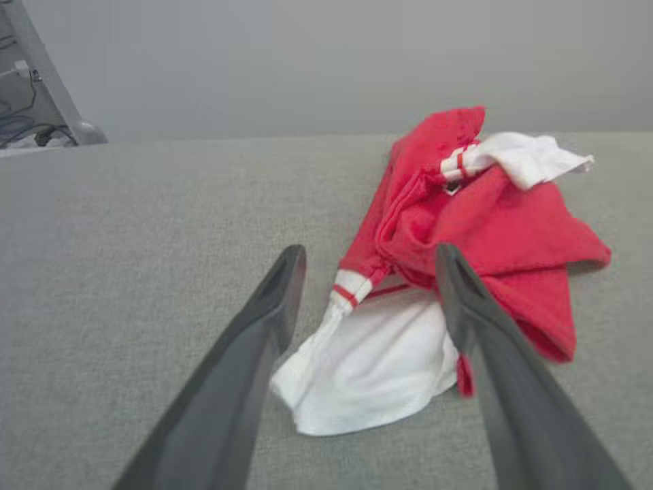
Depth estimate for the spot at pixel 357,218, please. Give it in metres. Close to 0.253 metres.
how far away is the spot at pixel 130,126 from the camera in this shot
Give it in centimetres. Maybe 57.3 centimetres.
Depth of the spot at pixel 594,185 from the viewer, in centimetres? It's about 29.3 centimetres away.
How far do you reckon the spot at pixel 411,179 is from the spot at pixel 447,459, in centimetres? Around 15.4 centimetres, point to point.
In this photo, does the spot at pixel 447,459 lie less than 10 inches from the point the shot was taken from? yes
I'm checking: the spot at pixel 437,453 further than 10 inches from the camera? no
